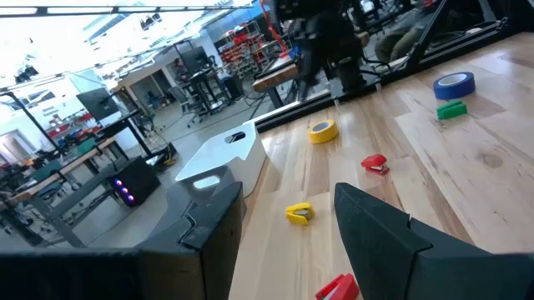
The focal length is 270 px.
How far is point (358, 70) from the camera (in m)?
0.69
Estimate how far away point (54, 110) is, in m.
3.62
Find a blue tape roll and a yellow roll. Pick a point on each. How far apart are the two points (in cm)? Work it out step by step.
Blue tape roll: at (455, 84), depth ≈ 46.6 cm
Yellow roll: at (323, 132), depth ≈ 56.2 cm
Gap in the image plane ≈ 22.5 cm
Depth gap = 56.2 - 46.6 = 9.6 cm
Total distance = √(gap in the image plane² + depth gap²) = √(22.5² + 9.6²) = 24.5 cm
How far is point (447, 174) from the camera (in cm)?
33.3
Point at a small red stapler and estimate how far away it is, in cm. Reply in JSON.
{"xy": [373, 162], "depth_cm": 40.2}
